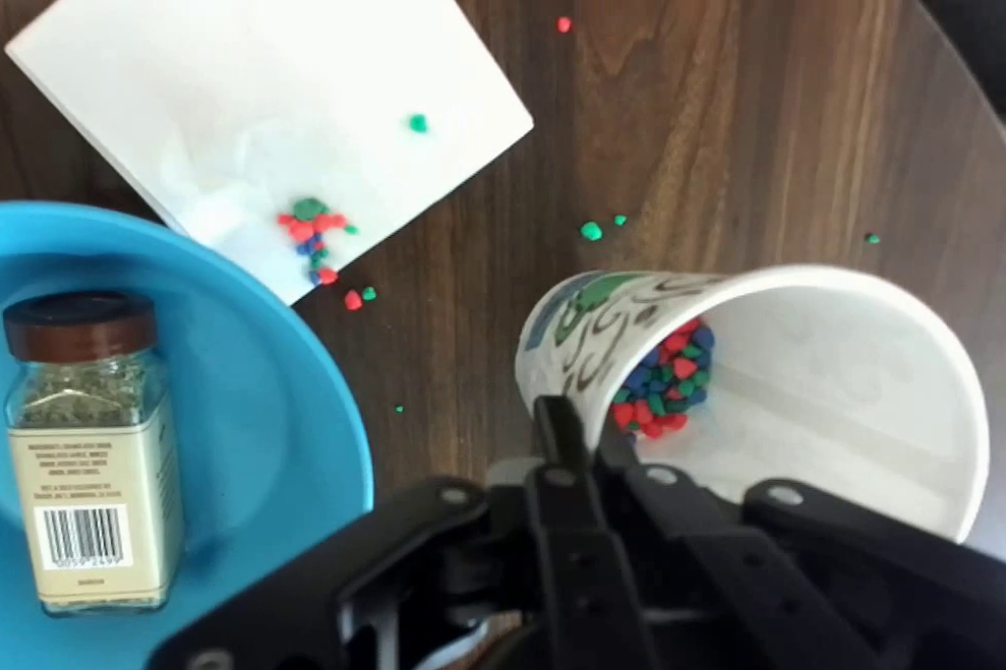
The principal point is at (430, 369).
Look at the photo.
**pos of the spice jar relative to cam, x right, y down, z forward, in cm**
-10.6, 1.4, 23.2

**How is the paper cup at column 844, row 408 positioned relative to the camera? Give its x, y, z in cm, where the axes are x right, y down, z forward.**
10.5, 1.0, 18.9

